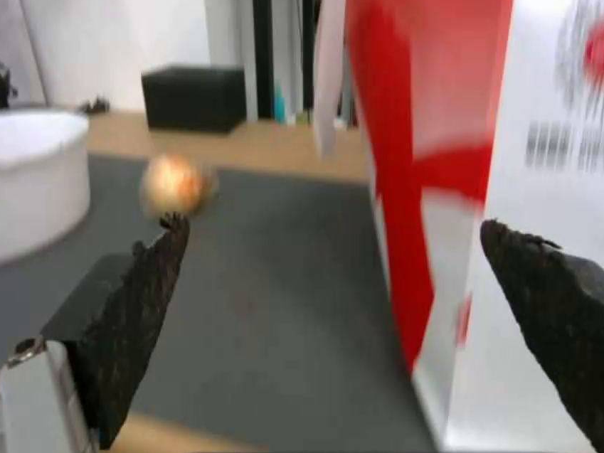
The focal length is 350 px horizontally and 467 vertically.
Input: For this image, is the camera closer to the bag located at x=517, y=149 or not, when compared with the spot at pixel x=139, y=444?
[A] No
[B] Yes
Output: B
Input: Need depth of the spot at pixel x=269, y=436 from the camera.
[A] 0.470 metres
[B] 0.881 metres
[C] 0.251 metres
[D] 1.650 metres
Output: C
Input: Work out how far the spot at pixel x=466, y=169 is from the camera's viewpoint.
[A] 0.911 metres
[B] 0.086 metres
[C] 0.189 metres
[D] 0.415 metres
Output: C
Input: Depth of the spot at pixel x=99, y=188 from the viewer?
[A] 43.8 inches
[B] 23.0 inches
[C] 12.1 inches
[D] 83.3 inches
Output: B
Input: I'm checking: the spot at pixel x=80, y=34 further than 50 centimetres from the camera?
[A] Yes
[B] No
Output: A
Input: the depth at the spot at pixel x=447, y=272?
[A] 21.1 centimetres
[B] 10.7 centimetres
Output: A
